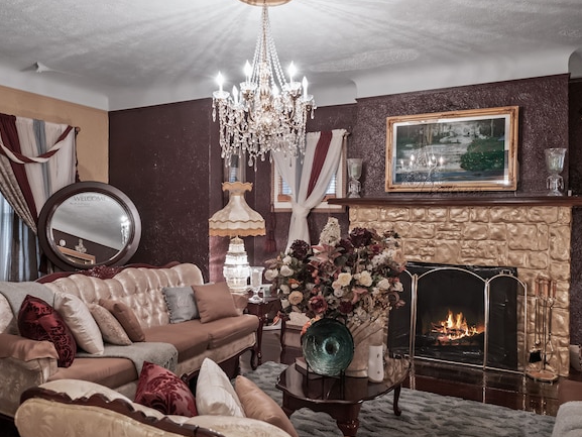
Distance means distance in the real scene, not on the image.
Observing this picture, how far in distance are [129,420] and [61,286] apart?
278 centimetres

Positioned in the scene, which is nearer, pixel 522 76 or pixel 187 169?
pixel 522 76

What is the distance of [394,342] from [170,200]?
303 centimetres

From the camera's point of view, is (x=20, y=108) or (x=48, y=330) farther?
(x=20, y=108)

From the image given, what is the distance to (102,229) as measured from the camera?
537 cm

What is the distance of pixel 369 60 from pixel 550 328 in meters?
2.95

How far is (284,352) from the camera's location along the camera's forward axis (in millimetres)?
4877

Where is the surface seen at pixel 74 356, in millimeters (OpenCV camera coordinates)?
(-1342, 855, 3085)

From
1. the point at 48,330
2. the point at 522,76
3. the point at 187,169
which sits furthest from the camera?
the point at 187,169

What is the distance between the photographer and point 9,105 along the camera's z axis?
5.28 metres

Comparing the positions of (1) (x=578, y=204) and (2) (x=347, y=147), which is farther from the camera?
(2) (x=347, y=147)

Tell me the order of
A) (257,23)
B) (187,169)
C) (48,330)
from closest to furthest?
(48,330) < (257,23) < (187,169)

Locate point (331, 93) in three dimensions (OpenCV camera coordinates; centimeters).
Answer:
(48, -149, 599)

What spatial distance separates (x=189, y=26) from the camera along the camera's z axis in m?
3.97

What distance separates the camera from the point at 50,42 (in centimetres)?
436

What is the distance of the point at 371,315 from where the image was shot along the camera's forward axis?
2.76 metres

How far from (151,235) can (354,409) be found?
4173 mm

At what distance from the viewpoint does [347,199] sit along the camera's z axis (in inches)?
210

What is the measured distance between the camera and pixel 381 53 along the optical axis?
4.62 metres

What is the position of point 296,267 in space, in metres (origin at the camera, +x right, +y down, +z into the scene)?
(0.03, 0.28, 2.80)

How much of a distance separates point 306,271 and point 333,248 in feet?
0.67

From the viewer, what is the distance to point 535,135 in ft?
14.9

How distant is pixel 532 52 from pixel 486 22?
904 millimetres
